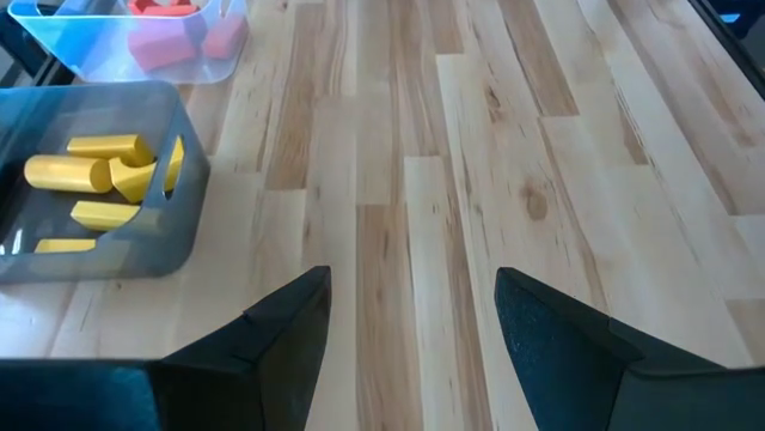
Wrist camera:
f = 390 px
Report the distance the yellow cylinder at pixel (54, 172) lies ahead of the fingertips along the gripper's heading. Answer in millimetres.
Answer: 224 mm
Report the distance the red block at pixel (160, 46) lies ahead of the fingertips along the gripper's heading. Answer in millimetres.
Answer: 320 mm
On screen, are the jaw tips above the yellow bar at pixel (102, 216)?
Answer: No
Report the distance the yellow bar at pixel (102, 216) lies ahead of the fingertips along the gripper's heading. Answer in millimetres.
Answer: 190 mm
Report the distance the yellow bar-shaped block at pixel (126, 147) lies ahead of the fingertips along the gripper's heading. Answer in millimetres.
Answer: 240 mm
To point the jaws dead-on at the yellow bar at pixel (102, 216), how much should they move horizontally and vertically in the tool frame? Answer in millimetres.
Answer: 236 mm to the left and 47 mm down
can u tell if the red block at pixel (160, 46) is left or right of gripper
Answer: Left
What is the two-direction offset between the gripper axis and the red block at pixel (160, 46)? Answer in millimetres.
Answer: 235 mm to the left and 87 mm up
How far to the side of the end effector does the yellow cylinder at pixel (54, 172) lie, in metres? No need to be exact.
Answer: 0.29 m to the left
